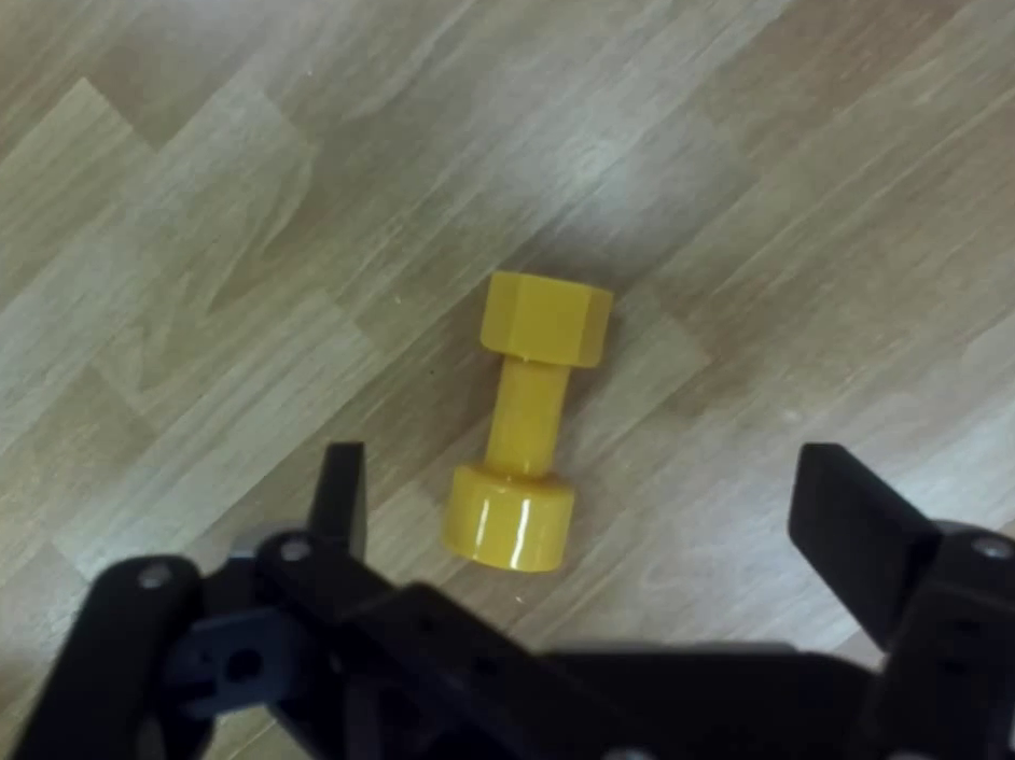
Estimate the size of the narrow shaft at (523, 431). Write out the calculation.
Actual size: about 2.7 cm
Edge pixels: (515, 474), (537, 363)
Size in the image = sqrt((537 - 515)^2 + (474 - 363)^2) = 113 px
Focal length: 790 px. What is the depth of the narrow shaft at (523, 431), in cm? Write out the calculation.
Depth = focal length * actual size / size in the image = 790 * 2.7 / 113 = 18.9 cm
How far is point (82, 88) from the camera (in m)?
0.20
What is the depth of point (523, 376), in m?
0.18
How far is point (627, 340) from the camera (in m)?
0.20
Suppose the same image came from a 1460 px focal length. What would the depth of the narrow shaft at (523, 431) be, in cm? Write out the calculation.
Depth = focal length * actual size / size in the image = 1460 * 2.7 / 113 = 34.9 cm
